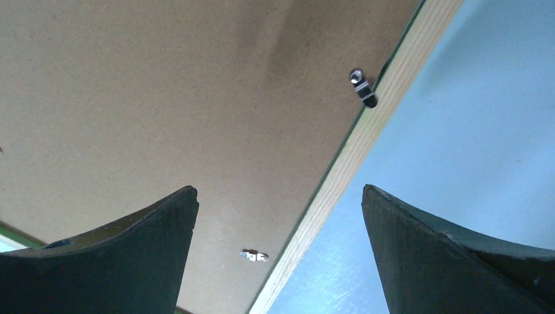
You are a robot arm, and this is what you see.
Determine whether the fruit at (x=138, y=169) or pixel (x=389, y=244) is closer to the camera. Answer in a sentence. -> I can't find the fruit in this picture.
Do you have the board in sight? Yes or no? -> Yes
